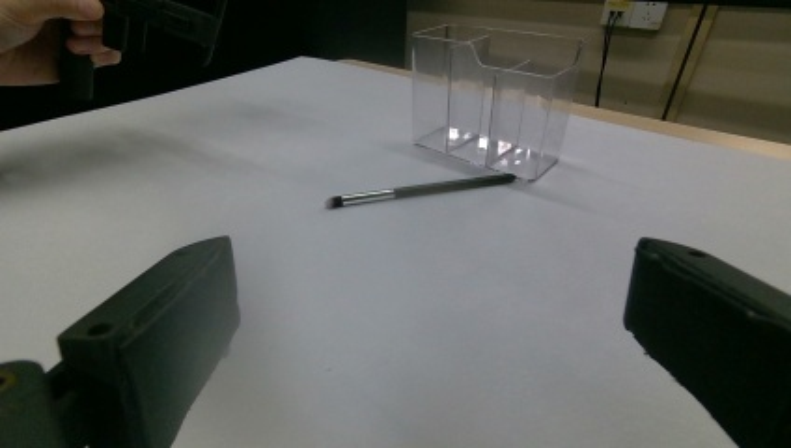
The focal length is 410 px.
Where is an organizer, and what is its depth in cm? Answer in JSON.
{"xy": [493, 75], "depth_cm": 30.5}
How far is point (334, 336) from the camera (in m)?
0.21
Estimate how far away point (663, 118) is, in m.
1.33
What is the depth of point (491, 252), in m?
0.26
